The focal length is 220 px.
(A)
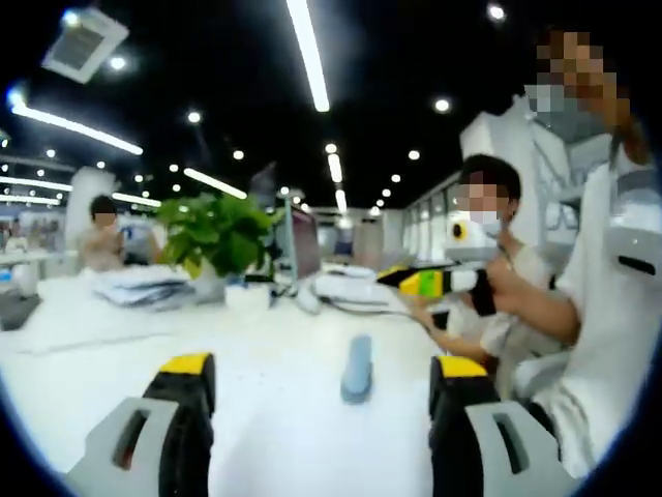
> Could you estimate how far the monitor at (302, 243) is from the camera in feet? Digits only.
2.2
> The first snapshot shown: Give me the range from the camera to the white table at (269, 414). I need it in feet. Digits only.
0.5
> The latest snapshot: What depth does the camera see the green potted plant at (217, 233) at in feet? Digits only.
1.4
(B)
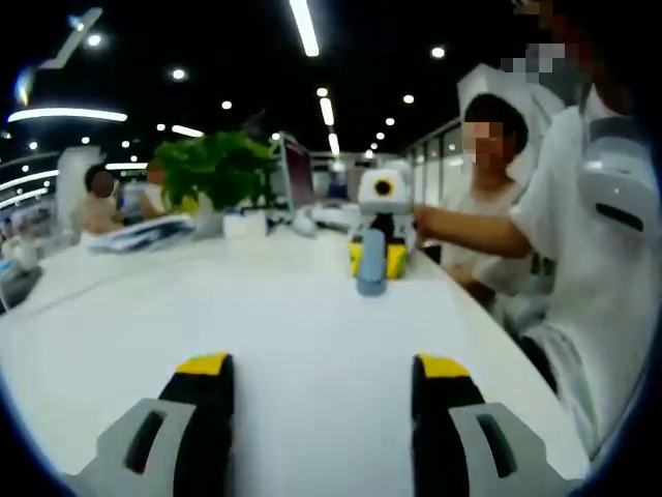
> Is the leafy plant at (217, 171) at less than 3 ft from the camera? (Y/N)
Y
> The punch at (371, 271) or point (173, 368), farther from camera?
punch at (371, 271)
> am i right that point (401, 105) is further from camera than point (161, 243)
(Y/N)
Y
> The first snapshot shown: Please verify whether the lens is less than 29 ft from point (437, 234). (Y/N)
Y
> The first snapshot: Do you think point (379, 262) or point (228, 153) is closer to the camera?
point (228, 153)
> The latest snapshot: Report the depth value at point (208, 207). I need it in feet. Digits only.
1.5
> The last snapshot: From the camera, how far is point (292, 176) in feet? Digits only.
1.9
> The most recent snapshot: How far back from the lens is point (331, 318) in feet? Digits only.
0.6
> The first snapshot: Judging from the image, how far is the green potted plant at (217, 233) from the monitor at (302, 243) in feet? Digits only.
1.0
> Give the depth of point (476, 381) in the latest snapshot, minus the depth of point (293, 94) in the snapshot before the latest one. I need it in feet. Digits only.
-7.4
